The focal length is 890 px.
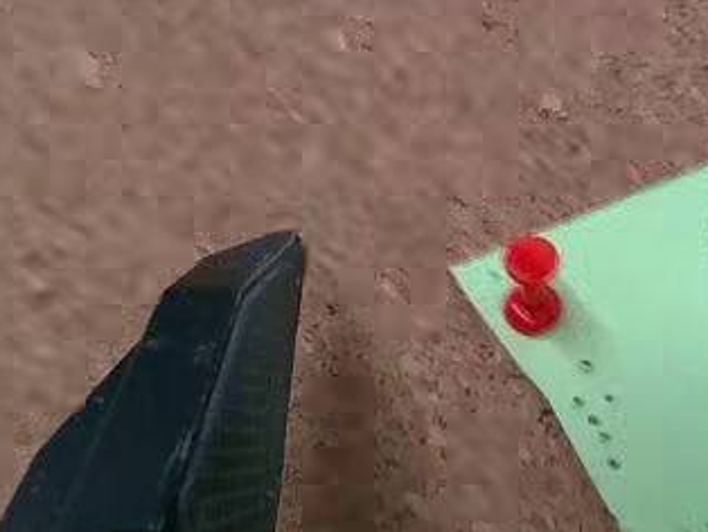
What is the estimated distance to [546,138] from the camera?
0.424ft

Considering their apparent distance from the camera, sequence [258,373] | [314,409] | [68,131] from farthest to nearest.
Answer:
[68,131] > [314,409] > [258,373]

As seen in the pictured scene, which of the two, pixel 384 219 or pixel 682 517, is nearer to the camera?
pixel 682 517

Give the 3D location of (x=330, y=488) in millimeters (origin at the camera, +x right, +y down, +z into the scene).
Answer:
(-3, 26, 110)

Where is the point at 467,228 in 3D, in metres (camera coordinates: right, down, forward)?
(0.016, -0.005, 0.124)

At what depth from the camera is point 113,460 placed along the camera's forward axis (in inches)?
2.69

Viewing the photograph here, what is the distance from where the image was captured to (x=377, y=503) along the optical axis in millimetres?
108

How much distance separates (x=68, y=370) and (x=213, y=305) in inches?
1.71

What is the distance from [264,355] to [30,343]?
4.4 centimetres

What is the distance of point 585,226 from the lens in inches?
4.77

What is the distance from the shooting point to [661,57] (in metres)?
0.134

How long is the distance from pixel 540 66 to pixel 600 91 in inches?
0.41

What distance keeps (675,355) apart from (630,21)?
58 millimetres

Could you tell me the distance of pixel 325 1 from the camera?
14.6 centimetres

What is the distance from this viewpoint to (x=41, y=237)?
0.129 meters

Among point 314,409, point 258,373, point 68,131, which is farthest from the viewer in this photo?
point 68,131

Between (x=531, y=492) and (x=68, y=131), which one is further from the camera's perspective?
(x=68, y=131)

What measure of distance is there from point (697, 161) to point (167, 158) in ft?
0.257

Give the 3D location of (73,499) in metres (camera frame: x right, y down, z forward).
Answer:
(-0.020, 0.016, 0.066)

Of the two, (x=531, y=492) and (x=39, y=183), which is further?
(x=39, y=183)

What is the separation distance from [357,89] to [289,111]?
0.011 meters

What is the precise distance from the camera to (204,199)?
0.130 metres

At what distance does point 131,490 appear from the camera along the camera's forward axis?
66 mm
